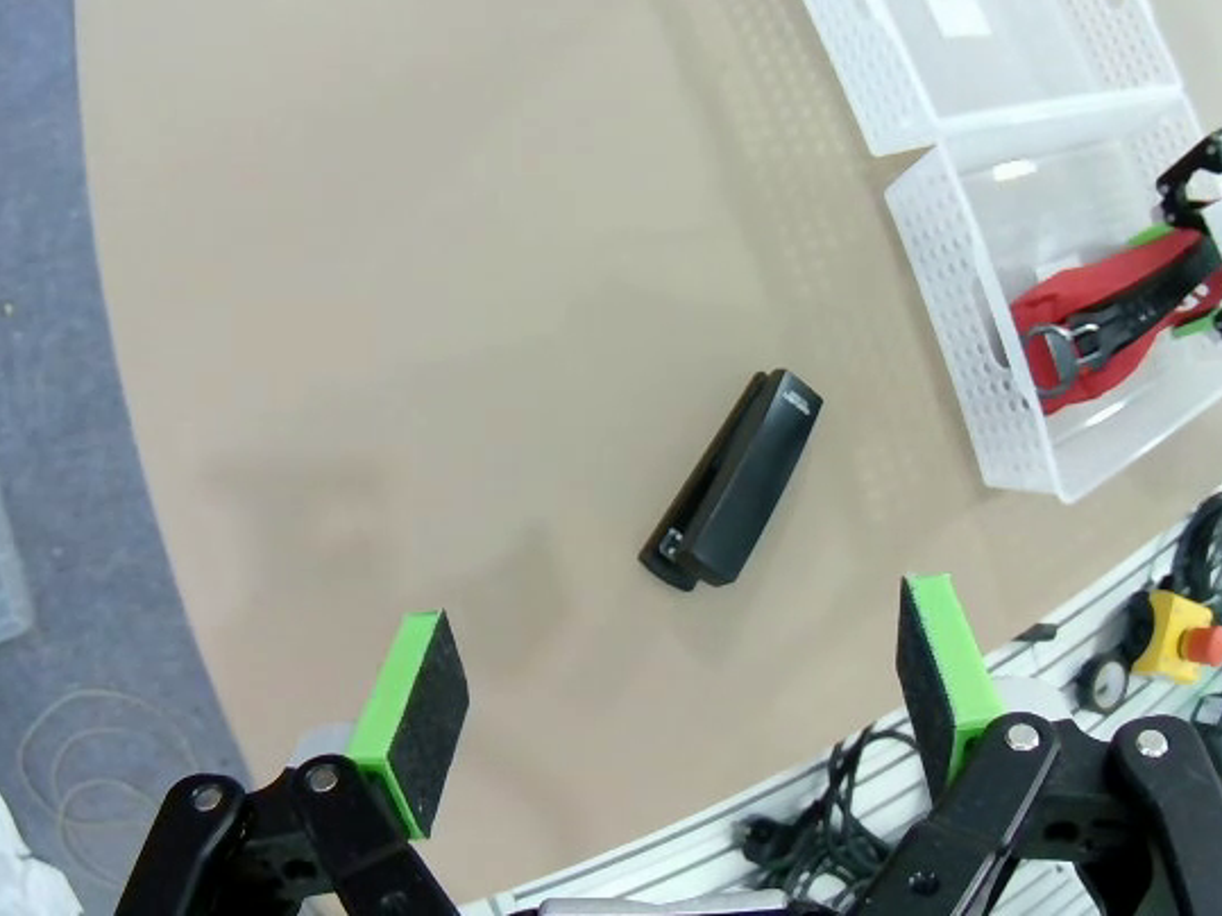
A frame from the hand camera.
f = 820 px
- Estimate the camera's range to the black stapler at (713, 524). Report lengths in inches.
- The camera is 14.5 inches from the black stapler at (713, 524).
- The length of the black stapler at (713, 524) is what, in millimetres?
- It comes to about 120 millimetres.
